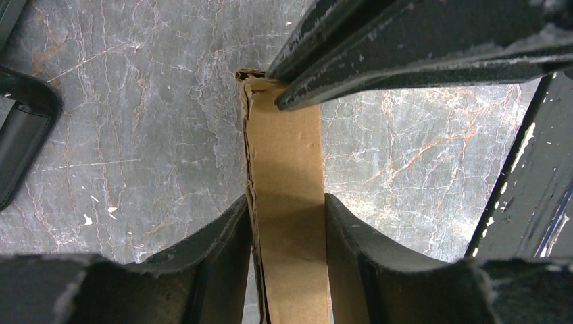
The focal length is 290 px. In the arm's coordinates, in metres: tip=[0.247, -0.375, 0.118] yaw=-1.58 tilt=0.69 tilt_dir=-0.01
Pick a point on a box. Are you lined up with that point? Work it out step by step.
Box: at (287, 155)
Where the gripper would land if it went straight down: (287, 199)
Offset right in the image ≈ 0.000 m
Offset up in the image ≈ 0.027 m
Image right, in the arm's axes = (cos(yaw), sin(yaw)) = (cos(-1.58), sin(-1.58)) = (-0.009, -1.000)
Image up, in the arm's axes = (-sin(yaw), cos(yaw)) = (1.000, -0.009)
Move = offset right × image right + offset up × image up = 0.000 × (-0.009, -1.000) + 0.027 × (1.000, -0.009) = (0.027, 0.000) m
Target = tip + move = (0.247, -0.375) + (0.027, 0.000) = (0.274, -0.375) m
Distance to move = √(0.027² + 0.000²) = 0.027 m
Lined up (within 0.02 m)? 0.027 ≥ 0.02, so no
